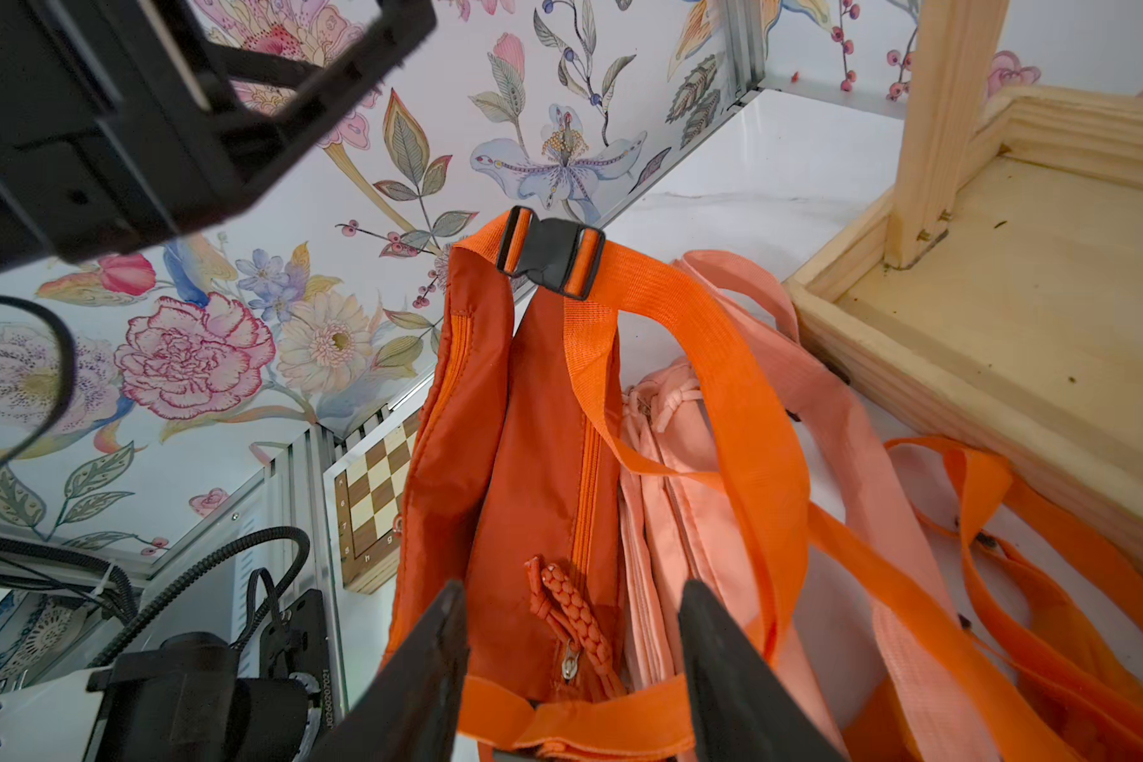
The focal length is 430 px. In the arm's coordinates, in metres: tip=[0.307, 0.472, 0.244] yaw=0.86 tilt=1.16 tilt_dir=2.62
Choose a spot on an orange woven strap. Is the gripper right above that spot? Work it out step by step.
Orange woven strap: at (969, 464)
Spot straight below the gripper: (720, 677)
Gap right in the image ≈ 0.147 m
Gap up in the image ≈ 0.079 m
Image right, in the arm's axes = (cos(yaw), sin(yaw)) = (cos(0.86), sin(0.86)) = (0.652, 0.758)
Image up, in the arm's axes = (-sin(yaw), cos(yaw)) = (-0.758, 0.652)
Move = gap right * image right + gap up * image up = 0.147 * (0.652, 0.758) + 0.079 * (-0.758, 0.652) = (0.036, 0.163) m
New position = tip + move = (0.307, 0.472) + (0.036, 0.163) = (0.343, 0.635) m
Distance to move = sqrt(0.036^2 + 0.163^2) = 0.167 m
Lined up (within 0.02 m)? 0.167 >= 0.02, so no
